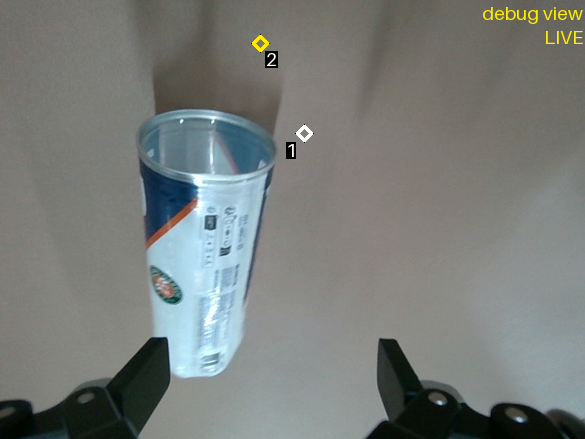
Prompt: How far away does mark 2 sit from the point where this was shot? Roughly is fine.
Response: 198 mm

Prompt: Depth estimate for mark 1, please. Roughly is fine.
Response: 237 mm

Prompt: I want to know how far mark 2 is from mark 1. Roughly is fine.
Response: 62 mm

